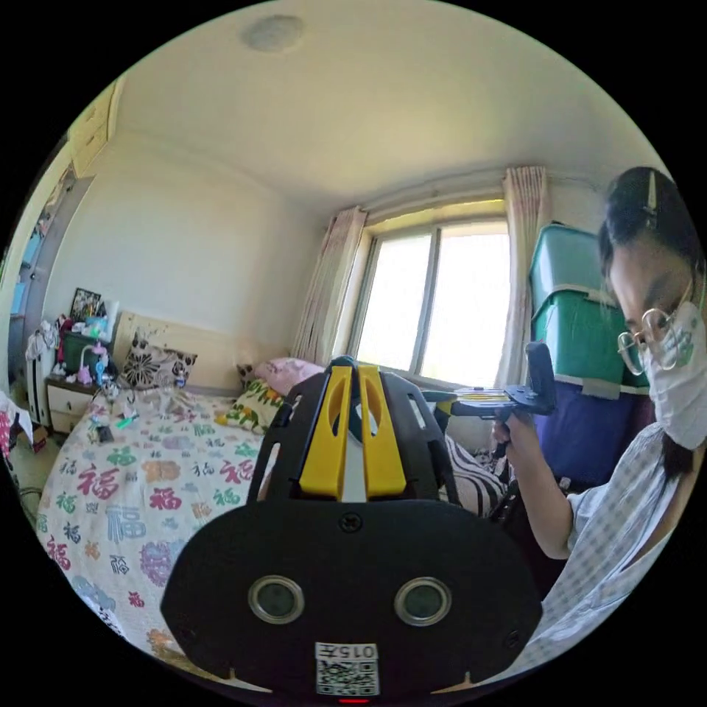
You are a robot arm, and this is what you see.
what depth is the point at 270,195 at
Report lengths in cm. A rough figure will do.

200 centimetres

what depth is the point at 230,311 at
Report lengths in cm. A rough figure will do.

205 centimetres

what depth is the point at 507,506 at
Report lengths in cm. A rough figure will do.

53 centimetres

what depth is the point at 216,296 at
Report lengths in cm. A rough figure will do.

190 centimetres

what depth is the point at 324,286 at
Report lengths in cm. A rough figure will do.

229 centimetres

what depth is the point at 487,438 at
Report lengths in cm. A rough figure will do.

108 centimetres

